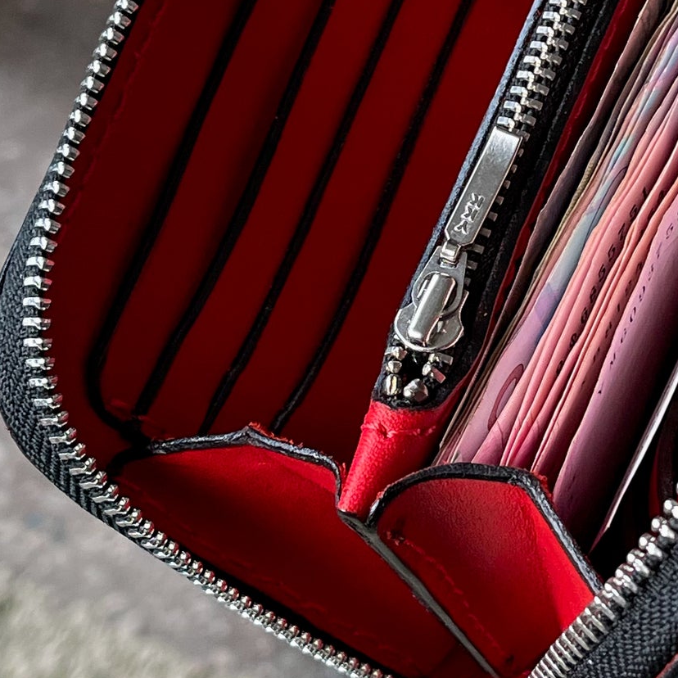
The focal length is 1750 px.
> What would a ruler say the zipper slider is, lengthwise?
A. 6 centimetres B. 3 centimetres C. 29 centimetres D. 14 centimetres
B
